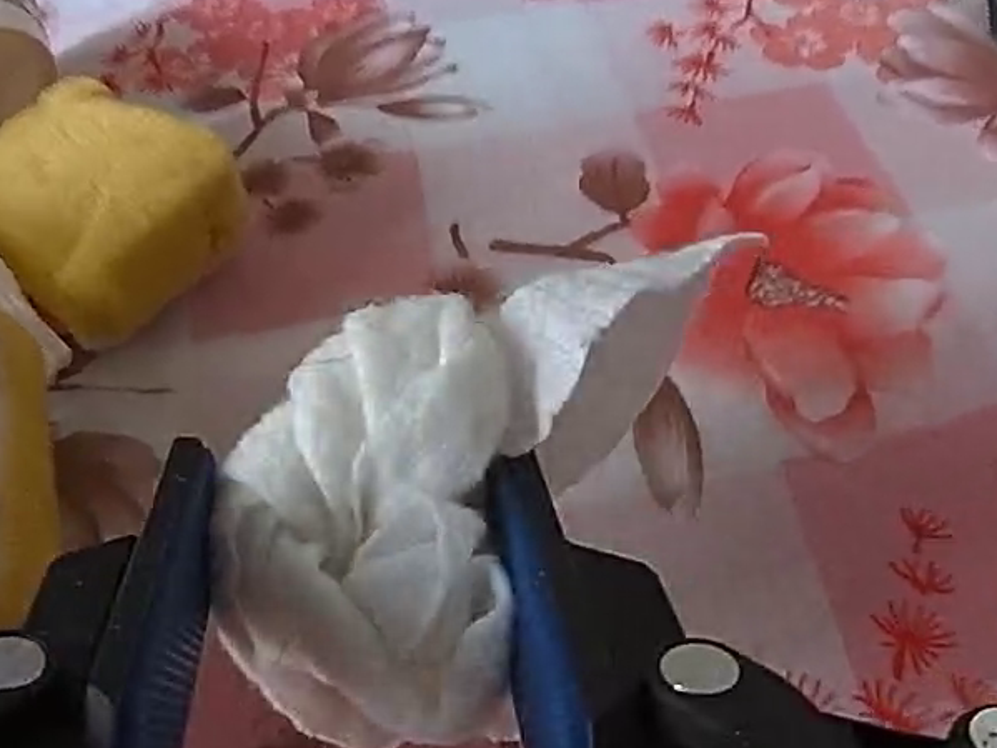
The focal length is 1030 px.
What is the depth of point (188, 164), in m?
0.221
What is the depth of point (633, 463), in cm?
18.5
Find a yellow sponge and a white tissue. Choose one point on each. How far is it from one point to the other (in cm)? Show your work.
Yellow sponge: at (104, 200), depth: about 21.9 cm
White tissue: at (362, 592), depth: about 10.1 cm
Gap in the image plane: about 6.9 cm
Depth gap = 21.9 - 10.1 = 11.8 cm
Straight-line distance = sqrt(gap in the image plane^2 + depth gap^2) = sqrt(6.9^2 + 11.8^2) = 13.7 cm
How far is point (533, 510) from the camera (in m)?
0.104
